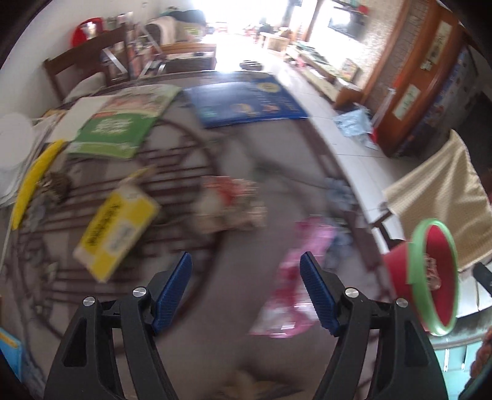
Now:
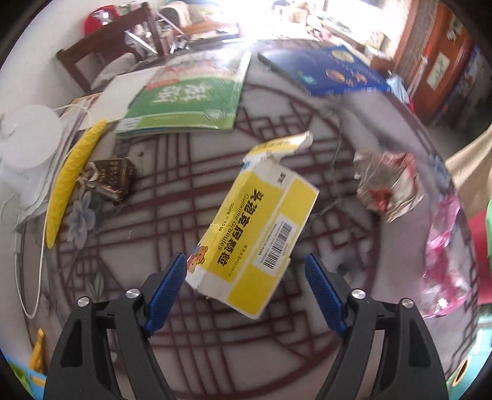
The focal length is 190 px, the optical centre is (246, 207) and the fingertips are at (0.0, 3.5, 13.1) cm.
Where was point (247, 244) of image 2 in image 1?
[105, 236]
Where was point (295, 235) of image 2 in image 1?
[132, 235]
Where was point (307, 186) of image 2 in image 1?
[148, 204]
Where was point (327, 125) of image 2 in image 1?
[204, 155]
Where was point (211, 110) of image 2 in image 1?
[122, 143]
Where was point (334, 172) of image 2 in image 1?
[191, 194]
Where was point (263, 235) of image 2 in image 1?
[114, 232]
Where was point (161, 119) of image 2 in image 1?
[92, 147]
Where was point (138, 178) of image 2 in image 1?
[72, 189]
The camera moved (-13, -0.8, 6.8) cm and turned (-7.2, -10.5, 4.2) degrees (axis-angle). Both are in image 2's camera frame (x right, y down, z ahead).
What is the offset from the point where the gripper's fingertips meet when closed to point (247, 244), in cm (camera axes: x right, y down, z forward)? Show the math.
Match in image 1: (105, 236)
Lens distortion: too large to triangulate
Depth by eye ≈ 13.7 cm
Right of the camera = (x - centre x) · depth / focal length = (247 - 246) · 13.7 / 190 = 0.1 cm
Down from the camera = (y - centre y) · depth / focal length = (244 - 207) · 13.7 / 190 = 2.7 cm
Offset = (right, down, depth) - fingertips = (0.1, 2.7, 13.7) - (0.0, 3.5, 13.1) = (0.1, -0.8, 0.6) cm
Would the fingertips close on that exact spot? maybe
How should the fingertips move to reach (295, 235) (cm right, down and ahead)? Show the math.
Match in image 1: (132, 235)
Lens distortion: too large to triangulate
Depth by eye ≈ 14.1 cm
Right of the camera ≈ 3.8 cm
Down from the camera ≈ 2.2 cm
Offset = (right, down, depth) - fingertips = (3.8, 2.2, 14.1) - (0.0, 3.5, 13.1) = (3.8, -1.3, 1.0) cm
Would the fingertips close on that exact spot? maybe
